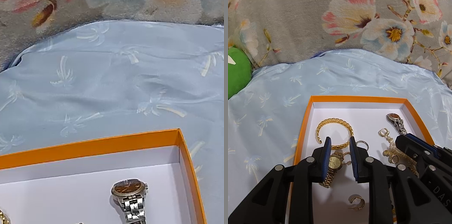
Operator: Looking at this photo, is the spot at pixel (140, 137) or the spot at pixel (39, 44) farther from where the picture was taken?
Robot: The spot at pixel (39, 44)
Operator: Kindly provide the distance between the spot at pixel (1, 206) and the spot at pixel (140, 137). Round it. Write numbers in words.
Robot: Thirteen centimetres
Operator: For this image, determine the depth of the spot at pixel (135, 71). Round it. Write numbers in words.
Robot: Thirty centimetres
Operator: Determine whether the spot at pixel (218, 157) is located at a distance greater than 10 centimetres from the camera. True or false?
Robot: True
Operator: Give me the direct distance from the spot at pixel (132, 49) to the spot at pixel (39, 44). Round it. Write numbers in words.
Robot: Sixteen centimetres
